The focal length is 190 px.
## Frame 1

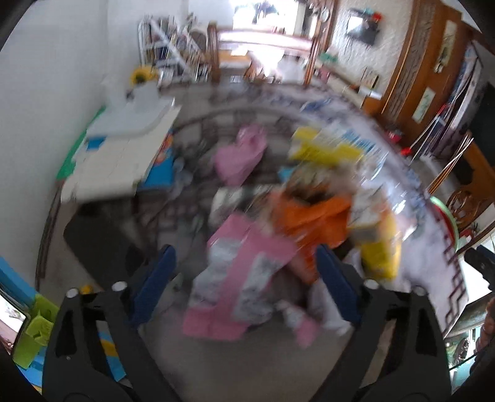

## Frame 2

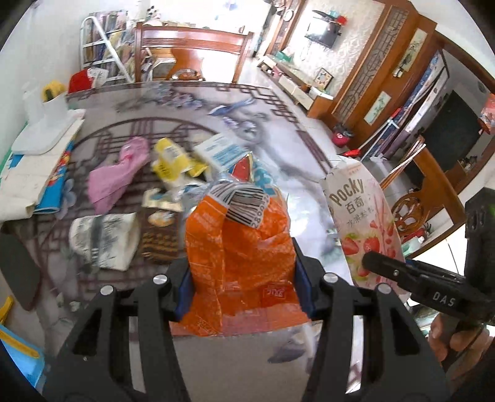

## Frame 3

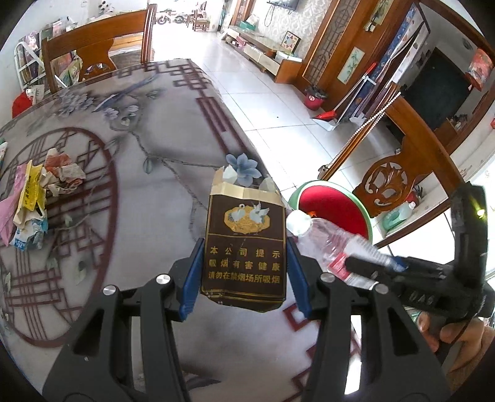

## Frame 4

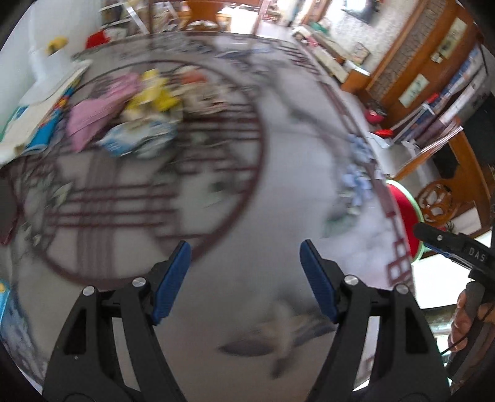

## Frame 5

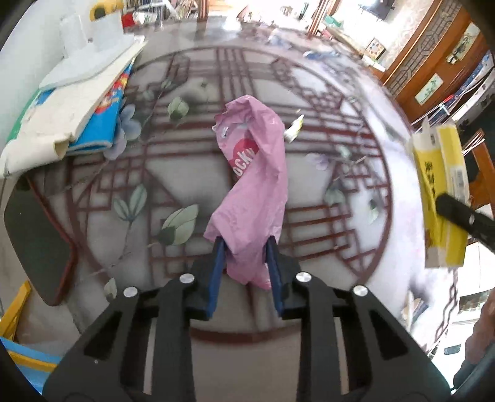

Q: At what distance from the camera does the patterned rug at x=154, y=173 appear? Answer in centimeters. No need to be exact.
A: ~16 centimeters.
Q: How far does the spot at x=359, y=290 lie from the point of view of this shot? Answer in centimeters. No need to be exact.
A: ~6 centimeters.
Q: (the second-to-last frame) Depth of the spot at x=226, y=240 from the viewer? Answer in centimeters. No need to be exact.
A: ~19 centimeters.
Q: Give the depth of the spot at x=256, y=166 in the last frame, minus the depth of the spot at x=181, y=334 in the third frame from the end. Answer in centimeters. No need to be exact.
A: -3 centimeters.
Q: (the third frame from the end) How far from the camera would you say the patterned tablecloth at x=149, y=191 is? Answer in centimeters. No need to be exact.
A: ~24 centimeters.
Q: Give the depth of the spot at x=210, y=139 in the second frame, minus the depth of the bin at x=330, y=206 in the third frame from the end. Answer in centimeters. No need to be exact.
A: -24 centimeters.
